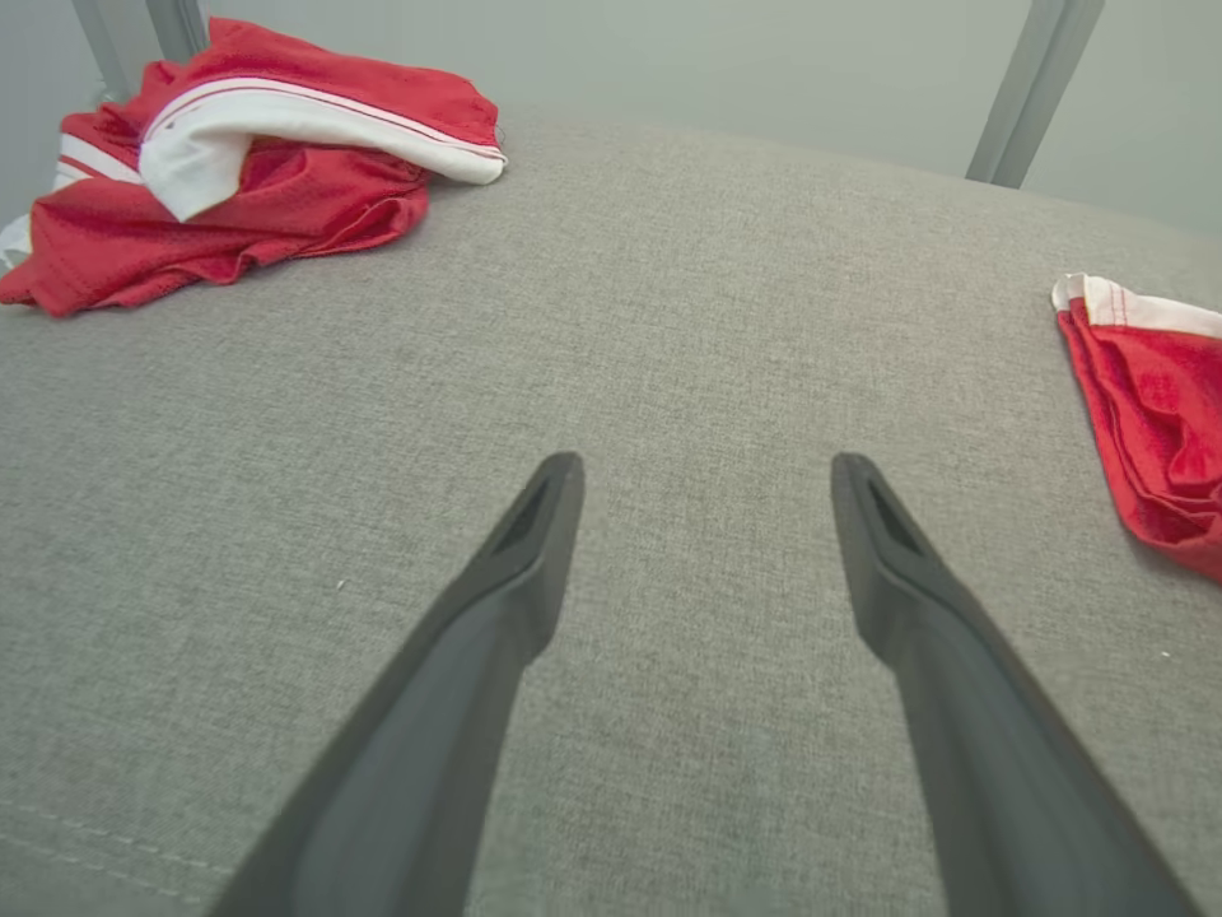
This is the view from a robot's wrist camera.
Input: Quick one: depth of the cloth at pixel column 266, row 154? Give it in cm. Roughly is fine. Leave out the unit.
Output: 24
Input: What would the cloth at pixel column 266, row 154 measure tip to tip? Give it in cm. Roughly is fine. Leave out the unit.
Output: 20
